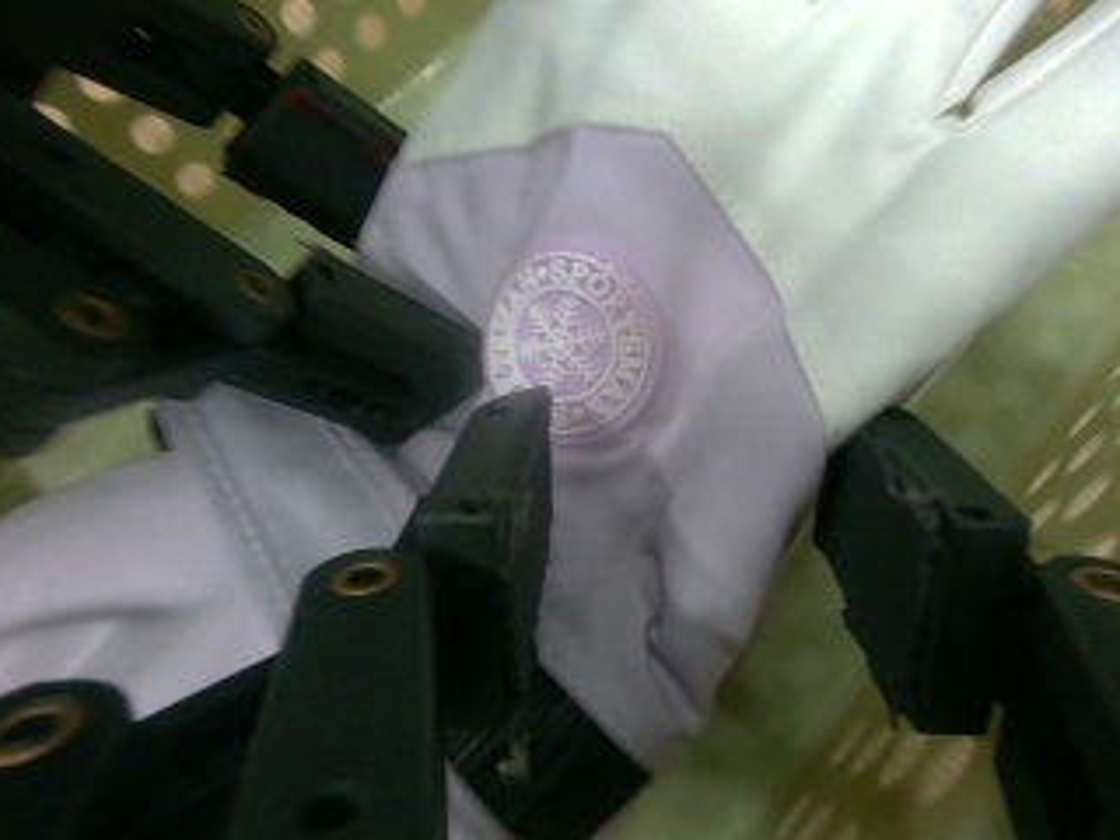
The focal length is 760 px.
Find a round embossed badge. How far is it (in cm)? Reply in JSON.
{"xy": [572, 323], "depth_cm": 9.5}
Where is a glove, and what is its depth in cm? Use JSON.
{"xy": [729, 201], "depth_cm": 9.1}
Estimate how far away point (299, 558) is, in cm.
10.5
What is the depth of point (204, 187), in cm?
19.0
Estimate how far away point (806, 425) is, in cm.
8.6
